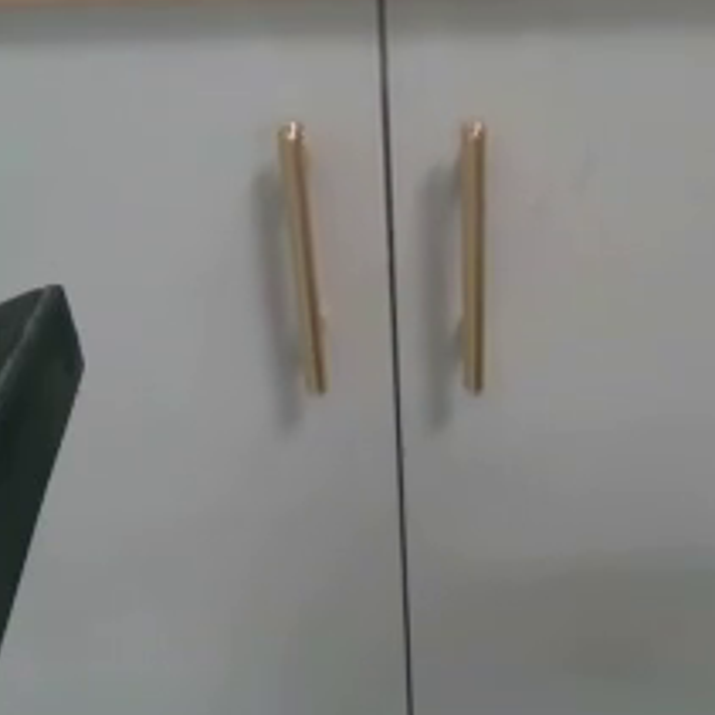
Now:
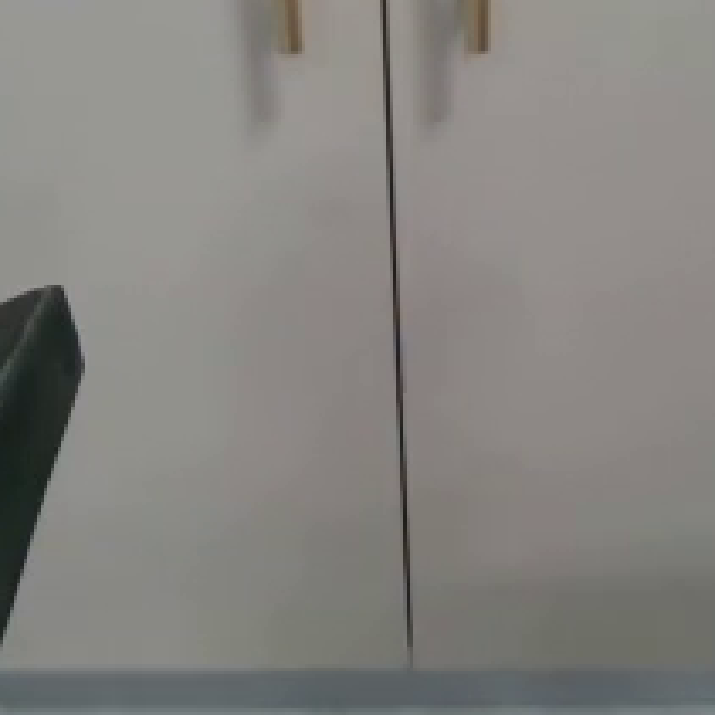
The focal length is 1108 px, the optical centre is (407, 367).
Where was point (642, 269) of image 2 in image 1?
[616, 529]
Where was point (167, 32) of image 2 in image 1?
[210, 364]
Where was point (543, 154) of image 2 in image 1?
[530, 448]
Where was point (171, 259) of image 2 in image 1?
[208, 523]
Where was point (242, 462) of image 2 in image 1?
[266, 669]
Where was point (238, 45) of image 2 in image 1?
[270, 373]
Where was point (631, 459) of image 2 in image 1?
[609, 666]
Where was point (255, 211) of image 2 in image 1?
[282, 489]
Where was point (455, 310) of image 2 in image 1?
[454, 558]
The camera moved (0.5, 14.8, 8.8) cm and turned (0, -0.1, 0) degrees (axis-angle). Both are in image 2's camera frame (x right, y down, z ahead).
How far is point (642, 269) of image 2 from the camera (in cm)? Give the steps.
Same point in image 1: (616, 529)
Lens distortion: small
Corrected for the turn = (616, 529) rotated by (0, 0.1, 0) degrees = (618, 529)
Parallax in y = 529 − 269 = 260 px
Pixels from centre = 529 − 367 = 162 px
Depth = (focal length × move down − pixels from centre × move ahead) / parallax = (1108 × 14.8 − 162 × 8.8) / 260 = (16398.4 − 1425.6) / 260 = 14972.8 / 260 = 57.6 cm
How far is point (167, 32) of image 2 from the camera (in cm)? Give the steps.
Same point in image 1: (210, 364)
Lens distortion: small
Corrected for the turn = (210, 364) rotated by (0, 0.1, 0) degrees = (212, 364)
Parallax in y = 364 − 32 = 332 px
Pixels from centre = 364 − 367 = -3 px
Depth = (focal length × move down − pixels from centre × move ahead) / parallax = (1108 × 14.8 − (-3) × 8.8) / 332 = (16398.4 − (-26.4)) / 332 = 16424.8 / 332 = 49.5 cm
